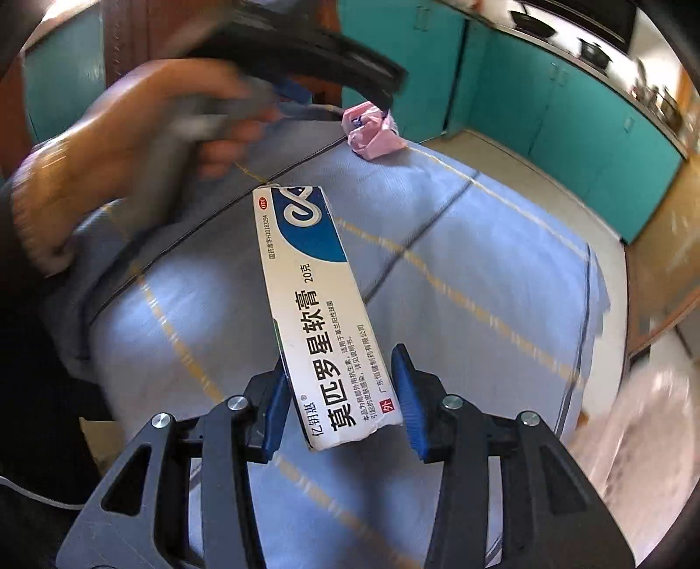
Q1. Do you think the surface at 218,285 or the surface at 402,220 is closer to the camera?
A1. the surface at 218,285

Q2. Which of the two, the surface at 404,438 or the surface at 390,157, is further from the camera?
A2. the surface at 390,157

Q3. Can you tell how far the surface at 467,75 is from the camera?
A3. 94.0 cm

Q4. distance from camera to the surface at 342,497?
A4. 10.5 cm

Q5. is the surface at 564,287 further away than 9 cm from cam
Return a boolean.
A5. true

